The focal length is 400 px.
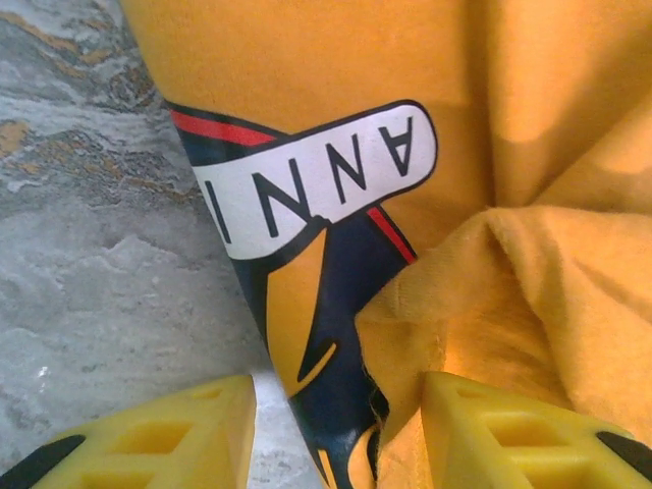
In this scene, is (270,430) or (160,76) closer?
(160,76)

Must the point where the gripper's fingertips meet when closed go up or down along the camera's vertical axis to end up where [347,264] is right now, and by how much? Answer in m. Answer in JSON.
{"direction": "up", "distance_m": 0.031}

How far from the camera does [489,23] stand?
85 mm

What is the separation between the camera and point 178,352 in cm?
8.6

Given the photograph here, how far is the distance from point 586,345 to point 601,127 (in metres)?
0.054

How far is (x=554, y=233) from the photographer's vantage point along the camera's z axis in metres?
0.082

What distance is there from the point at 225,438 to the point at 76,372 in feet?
0.112

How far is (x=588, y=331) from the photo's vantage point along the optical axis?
83 mm

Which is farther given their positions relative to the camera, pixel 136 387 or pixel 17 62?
pixel 136 387

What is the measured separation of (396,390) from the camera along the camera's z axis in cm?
9.0

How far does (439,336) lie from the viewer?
0.094 m

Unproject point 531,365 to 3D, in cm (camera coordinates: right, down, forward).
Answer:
(4.8, 2.9, 9.6)

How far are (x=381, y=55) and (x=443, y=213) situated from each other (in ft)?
0.127

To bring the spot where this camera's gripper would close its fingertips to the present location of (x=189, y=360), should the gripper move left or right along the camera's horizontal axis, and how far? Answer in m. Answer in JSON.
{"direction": "left", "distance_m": 0.032}

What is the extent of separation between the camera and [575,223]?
83mm

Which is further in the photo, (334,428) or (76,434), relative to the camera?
(334,428)

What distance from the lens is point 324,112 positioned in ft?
0.256

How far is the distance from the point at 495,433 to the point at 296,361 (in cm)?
4.0

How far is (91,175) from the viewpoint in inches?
2.80

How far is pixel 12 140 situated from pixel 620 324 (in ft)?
0.395

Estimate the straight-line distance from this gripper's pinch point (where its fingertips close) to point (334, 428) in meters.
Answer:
0.007

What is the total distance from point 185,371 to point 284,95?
2.43 inches

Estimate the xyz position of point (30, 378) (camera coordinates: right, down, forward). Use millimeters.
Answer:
(-58, 26, 76)

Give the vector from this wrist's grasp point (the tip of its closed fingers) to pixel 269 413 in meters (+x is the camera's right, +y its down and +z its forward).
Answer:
(-0.017, 0.007, 0.006)

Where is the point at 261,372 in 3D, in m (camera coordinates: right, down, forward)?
(-0.017, 0.030, 0.095)
